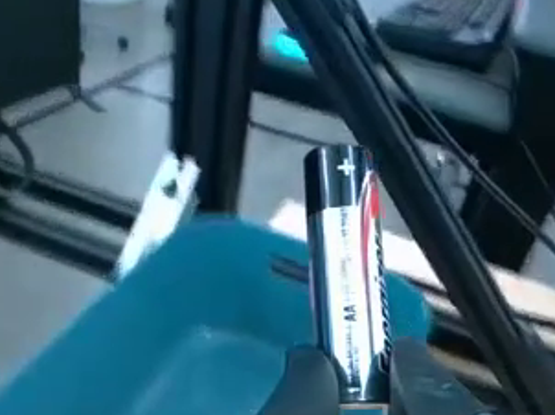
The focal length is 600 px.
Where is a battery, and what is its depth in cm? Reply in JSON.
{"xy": [344, 232], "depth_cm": 11.2}
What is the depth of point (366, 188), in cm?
11.6
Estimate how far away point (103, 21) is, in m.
3.47
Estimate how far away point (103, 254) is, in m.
0.41
